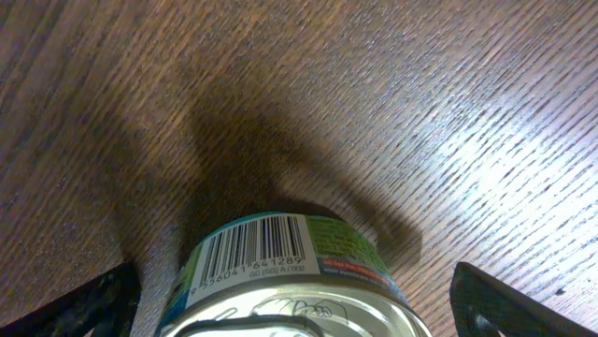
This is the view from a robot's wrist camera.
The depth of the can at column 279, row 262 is 3 inches.
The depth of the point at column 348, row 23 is 3 inches.
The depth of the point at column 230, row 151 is 3 inches.
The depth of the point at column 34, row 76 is 3 inches.
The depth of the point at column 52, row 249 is 4 inches.
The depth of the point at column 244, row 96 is 3 inches.
